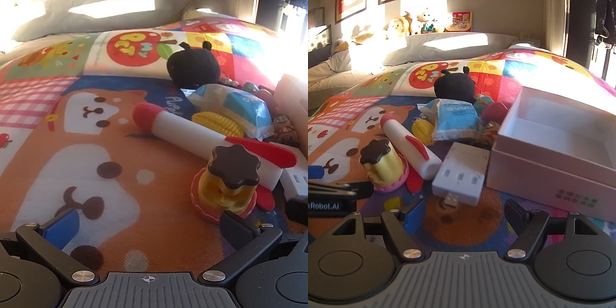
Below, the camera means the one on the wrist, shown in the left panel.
Operator: How far back from the lens is the spot at (175, 78)? Reply in plain English.
Robot: Around 34.7 centimeters.
Operator: From where this photo was taken, how far away is the play mat @ (35, 152)? Reply in plain English.
Robot: Close to 20.6 centimeters.
Operator: The pudding toy @ (226, 185) from the play mat @ (35, 152), distance? Reply in plain English.
Robot: Roughly 18.3 centimeters in a straight line.
Operator: Estimate how far from the lens the spot at (154, 40) is. Reply in plain English.
Robot: The camera is 42.2 centimeters from the spot at (154, 40).
Operator: What's the range from the camera to the spot at (4, 115)? Reply in plain English.
Robot: That's 25.7 centimeters.
Operator: What's the camera depth reading for the pudding toy @ (226, 185)? Reply in plain English.
Robot: The depth is 13.9 centimeters.
Operator: Could you tell me how far apart the spot at (175, 78) and the spot at (85, 208) really are? Reply in plain English.
Robot: Around 26.4 centimeters.
